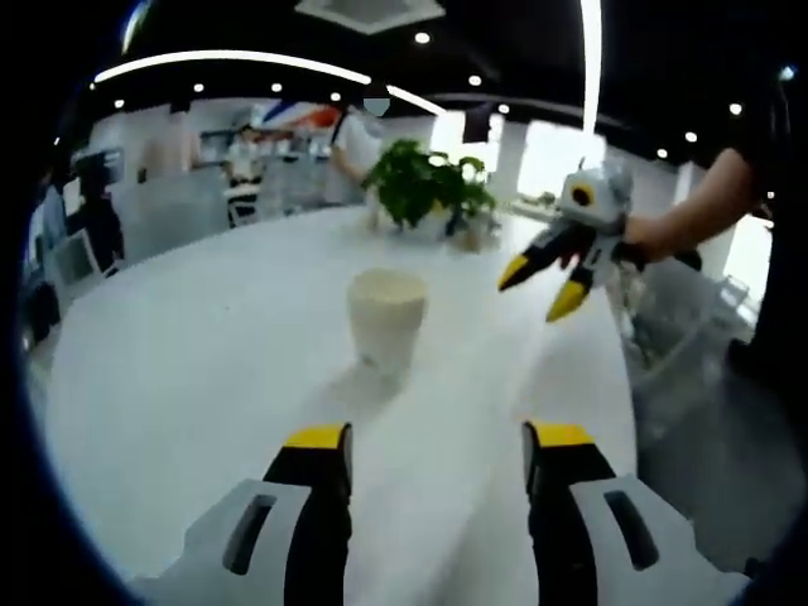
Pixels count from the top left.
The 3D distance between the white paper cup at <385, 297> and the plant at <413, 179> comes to 53.3 centimeters.
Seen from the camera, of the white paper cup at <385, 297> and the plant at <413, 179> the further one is the plant.
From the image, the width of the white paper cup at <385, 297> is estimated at 6.1 centimeters.
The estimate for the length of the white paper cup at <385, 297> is 10.5 centimeters.
